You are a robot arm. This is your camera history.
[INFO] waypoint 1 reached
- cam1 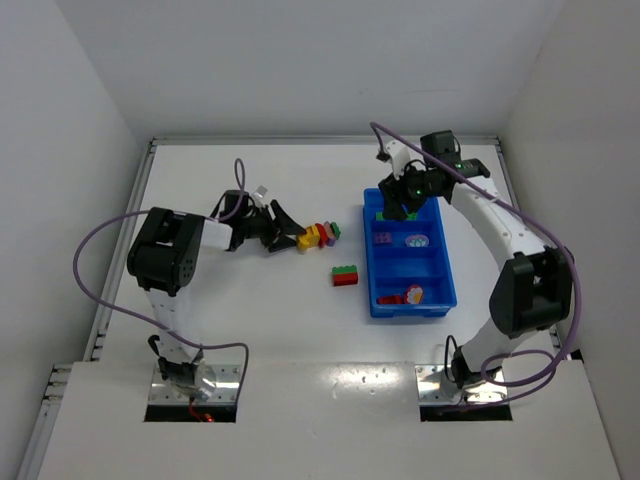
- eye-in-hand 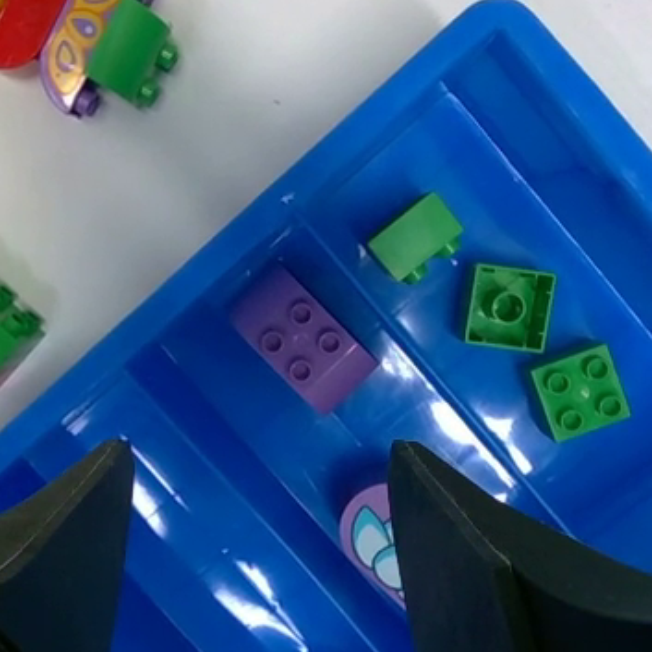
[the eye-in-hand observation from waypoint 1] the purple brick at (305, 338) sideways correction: 17 mm right
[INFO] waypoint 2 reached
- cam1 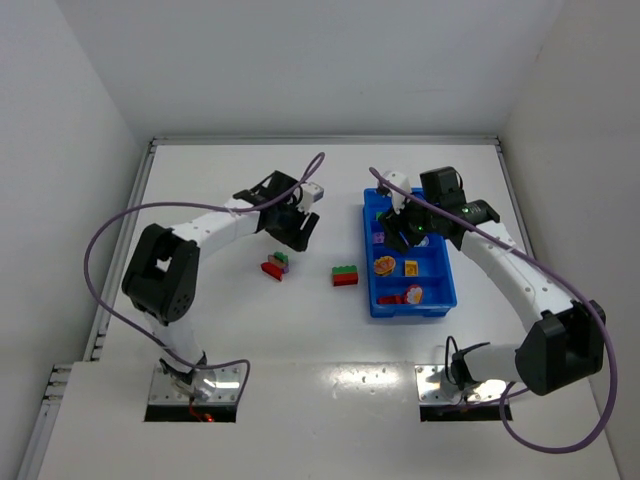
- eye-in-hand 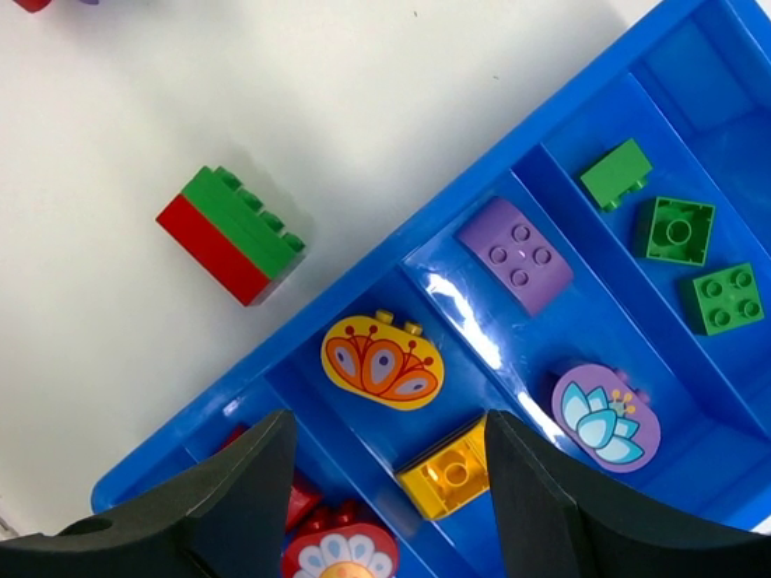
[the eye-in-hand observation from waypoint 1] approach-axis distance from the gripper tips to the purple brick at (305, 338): 113 mm
